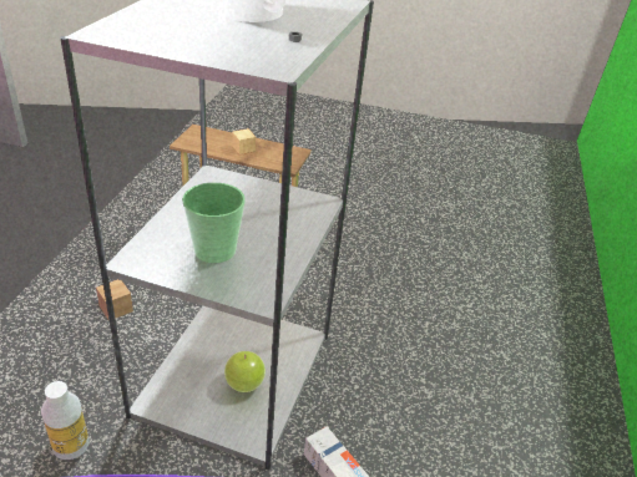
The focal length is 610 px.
**Question:** Okay, the bottle @ (64,421) versus the block @ (119,299): which one's closer to the camera? Answer in a sentence.
**Answer:** The bottle @ (64,421) and the block @ (119,299) differ in depth, and the closer of them is the bottle.

**Question:** Which has the larger depth value, the surface at (413,255) or the surface at (468,158)? Answer in a sentence.
**Answer:** Seen from the camera, of the surface at (413,255) and the surface at (468,158) the further one is the surface at (468,158).

**Question:** Is distance camera to the surface at (243,94) smaller than 390 centimeters?
**Answer:** yes

**Question:** The surface at (257,262) — depth? Answer in a sentence.
**Answer:** The surface at (257,262) is at a depth of 82.8 centimeters.

**Question:** Of the surface at (571,198) and the surface at (262,406), which has the smaller depth? Answer in a sentence.
**Answer:** Of the surface at (571,198) and the surface at (262,406), the lower depth value goes to the surface at (262,406).

**Question:** the depth at the surface at (309,223)? Answer in a sentence.
**Answer:** The surface at (309,223) sits 91.1 centimeters from the camera.

